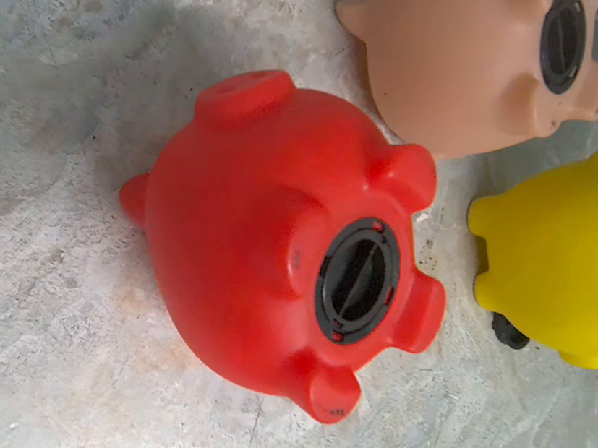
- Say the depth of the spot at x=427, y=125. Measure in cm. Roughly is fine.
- Roughly 28 cm.
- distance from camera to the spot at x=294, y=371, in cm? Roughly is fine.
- Roughly 17 cm.
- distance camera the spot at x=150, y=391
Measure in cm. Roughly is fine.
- Roughly 22 cm.
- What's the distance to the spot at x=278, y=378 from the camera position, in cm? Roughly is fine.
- Roughly 17 cm.
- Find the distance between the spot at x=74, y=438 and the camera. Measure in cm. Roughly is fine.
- Roughly 20 cm.
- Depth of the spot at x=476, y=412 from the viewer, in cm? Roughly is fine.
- Roughly 38 cm.
